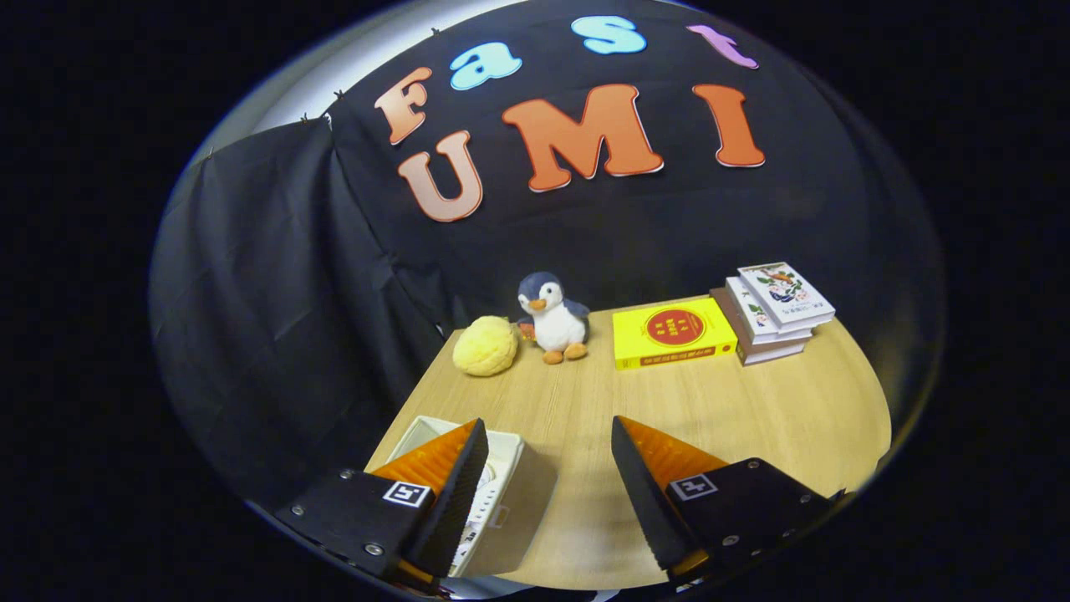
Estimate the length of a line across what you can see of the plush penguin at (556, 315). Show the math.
Actual size ≈ 13.8 cm
Edges: (530, 333), (577, 302)
Apparent size = √((577 - 530)² + (333 - 302)²) = 56 px
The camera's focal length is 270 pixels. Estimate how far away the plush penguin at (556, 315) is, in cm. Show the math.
Depth = focal length × actual size / apparent size = 270 × 13.8 / 56 = 66.5 cm
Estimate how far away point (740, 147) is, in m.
0.45
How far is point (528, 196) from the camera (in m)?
0.73
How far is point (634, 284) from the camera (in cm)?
80.8
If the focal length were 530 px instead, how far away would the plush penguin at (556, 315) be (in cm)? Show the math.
Depth = focal length × actual size / apparent size = 530 × 13.8 / 56 = 130.6 cm
